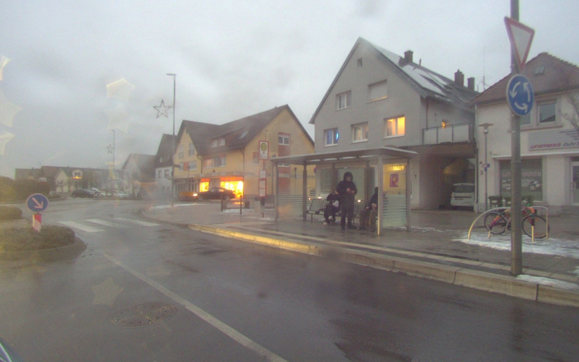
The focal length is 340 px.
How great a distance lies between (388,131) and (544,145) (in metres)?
9.10

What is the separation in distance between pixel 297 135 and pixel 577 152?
3218cm

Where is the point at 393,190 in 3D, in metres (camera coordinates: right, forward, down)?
(3.21, 10.74, 0.29)

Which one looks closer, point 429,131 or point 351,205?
point 351,205

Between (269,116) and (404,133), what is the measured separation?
81.8 ft

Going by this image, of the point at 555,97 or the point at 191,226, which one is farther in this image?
the point at 555,97

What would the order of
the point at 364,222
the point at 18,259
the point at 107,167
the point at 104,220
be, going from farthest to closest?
the point at 107,167
the point at 104,220
the point at 364,222
the point at 18,259

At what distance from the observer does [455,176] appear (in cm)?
2583

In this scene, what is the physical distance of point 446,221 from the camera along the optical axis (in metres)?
25.0

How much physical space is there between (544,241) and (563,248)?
1718 millimetres

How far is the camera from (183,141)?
2187 inches

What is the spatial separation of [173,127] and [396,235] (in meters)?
16.4

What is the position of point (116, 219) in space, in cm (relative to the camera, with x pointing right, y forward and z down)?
(-768, 1488, 165)

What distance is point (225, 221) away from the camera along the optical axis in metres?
13.1

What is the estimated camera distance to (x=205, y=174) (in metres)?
49.0

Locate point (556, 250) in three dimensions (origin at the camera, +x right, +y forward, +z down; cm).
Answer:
(535, 710, 137)

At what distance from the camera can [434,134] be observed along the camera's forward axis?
2205cm

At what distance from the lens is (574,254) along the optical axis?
677 centimetres

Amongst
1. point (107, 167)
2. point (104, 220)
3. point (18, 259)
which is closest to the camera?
point (18, 259)

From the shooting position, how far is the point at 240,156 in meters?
41.6

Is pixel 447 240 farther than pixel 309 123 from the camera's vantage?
No

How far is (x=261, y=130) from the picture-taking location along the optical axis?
139 ft

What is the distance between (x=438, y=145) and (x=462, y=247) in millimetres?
14649
